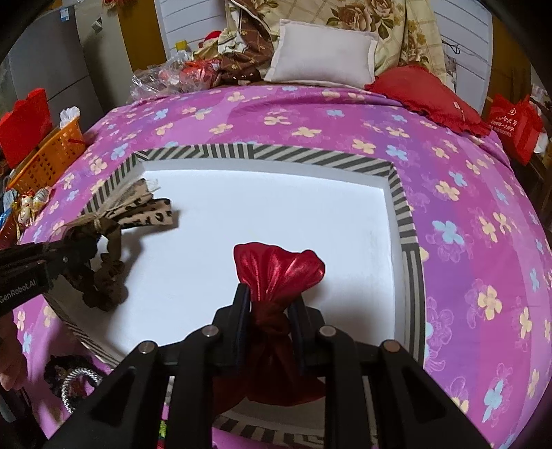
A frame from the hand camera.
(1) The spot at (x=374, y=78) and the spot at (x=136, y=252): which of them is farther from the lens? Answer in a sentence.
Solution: I'd go with the spot at (x=374, y=78).
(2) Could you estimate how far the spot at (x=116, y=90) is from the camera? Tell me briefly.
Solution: 1015 millimetres from the camera.
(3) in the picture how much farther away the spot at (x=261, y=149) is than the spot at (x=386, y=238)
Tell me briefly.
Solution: 42 millimetres.
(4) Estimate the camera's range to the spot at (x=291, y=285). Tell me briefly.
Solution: 110 millimetres or so.
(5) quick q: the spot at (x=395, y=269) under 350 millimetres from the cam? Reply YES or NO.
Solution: YES
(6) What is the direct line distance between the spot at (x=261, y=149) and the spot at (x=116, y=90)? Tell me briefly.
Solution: Just about 1746 millimetres.
